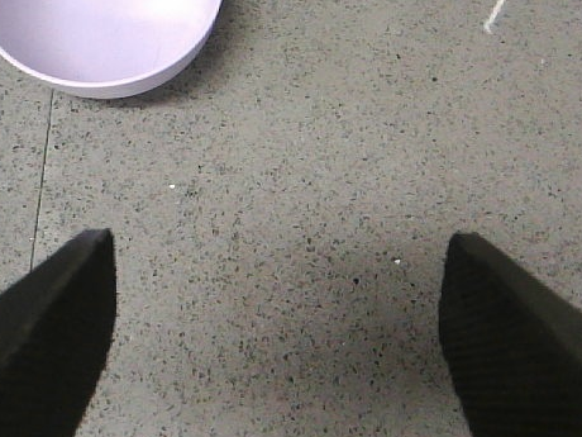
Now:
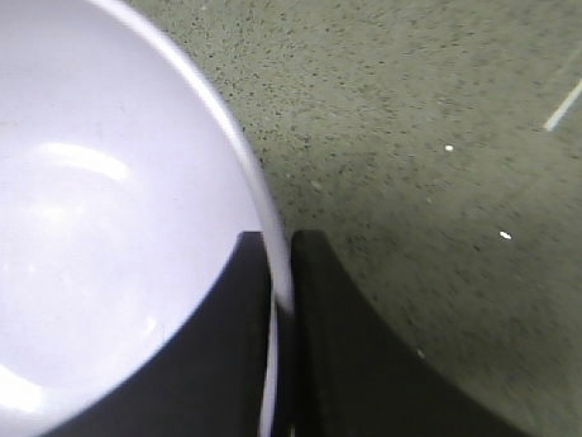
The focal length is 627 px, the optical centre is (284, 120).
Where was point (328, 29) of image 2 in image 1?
out of view
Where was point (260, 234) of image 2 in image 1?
on the gripper
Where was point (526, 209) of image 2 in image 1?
[442, 24]
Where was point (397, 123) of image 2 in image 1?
out of view
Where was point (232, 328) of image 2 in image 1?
on the gripper
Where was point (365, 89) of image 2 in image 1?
out of view
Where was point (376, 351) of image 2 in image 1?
on the gripper
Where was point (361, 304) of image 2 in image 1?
on the gripper
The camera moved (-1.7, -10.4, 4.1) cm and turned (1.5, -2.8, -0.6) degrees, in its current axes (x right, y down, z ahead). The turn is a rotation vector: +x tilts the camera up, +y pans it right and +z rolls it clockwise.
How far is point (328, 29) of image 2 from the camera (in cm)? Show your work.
In image 1: out of view, so can't triangulate
Estimated depth ≈ 42.5 cm
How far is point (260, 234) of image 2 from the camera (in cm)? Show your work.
In image 1: it moves with the camera, so can't triangulate
Estimated depth ≈ 11.4 cm
